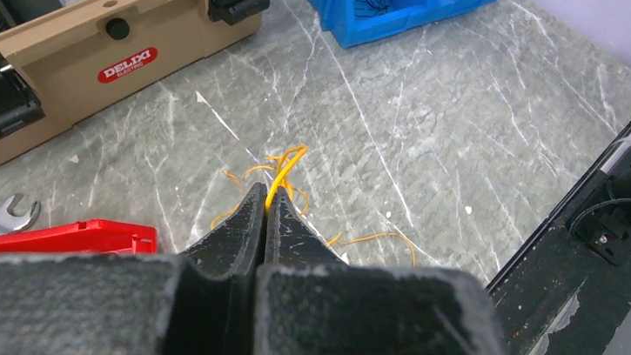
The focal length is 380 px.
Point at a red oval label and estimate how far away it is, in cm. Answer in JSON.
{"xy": [125, 67], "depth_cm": 46.0}
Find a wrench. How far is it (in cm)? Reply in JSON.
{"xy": [7, 224], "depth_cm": 41.7}
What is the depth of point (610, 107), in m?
0.579
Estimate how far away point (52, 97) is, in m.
0.420
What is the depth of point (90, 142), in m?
0.481
